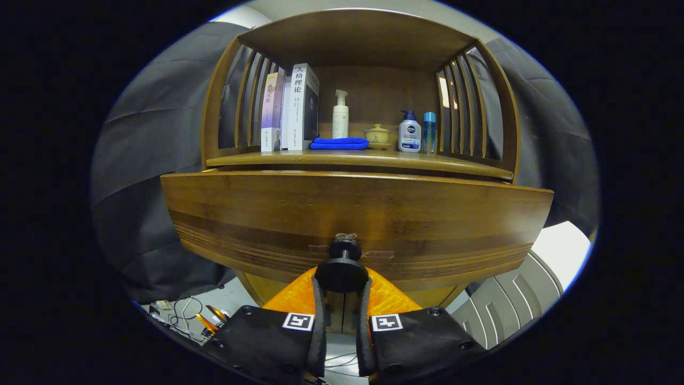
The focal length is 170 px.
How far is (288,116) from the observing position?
35.9 cm

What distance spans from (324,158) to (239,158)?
14.2 centimetres

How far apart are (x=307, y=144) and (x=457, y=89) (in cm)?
45.2

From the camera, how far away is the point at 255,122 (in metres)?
0.365

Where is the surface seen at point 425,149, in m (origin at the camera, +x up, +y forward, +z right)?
(0.162, 0.439, 0.223)

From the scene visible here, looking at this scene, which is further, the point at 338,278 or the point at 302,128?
the point at 302,128

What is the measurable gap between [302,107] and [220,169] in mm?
231

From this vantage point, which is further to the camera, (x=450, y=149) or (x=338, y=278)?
(x=450, y=149)

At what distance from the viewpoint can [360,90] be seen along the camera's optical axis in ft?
1.528

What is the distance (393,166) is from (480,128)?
270 millimetres

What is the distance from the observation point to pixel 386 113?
0.487m

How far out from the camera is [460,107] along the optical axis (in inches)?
12.53

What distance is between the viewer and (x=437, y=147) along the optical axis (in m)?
0.487

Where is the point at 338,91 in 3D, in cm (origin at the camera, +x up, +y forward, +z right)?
(33.4, 38.7, -2.0)

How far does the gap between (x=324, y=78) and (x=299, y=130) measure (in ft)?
1.029

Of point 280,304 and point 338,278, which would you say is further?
point 338,278

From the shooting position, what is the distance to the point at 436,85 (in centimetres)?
40.9

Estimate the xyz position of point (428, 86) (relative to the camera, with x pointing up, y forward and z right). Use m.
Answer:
(0.447, 0.427, 0.283)

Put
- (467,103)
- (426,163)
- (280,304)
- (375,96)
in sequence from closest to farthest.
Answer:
(280,304)
(426,163)
(467,103)
(375,96)

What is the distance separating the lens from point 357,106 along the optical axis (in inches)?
19.19

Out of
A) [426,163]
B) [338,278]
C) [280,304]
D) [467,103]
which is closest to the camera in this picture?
[280,304]

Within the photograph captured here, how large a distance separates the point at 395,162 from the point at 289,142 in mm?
264

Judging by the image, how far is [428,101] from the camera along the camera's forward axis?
1.476ft
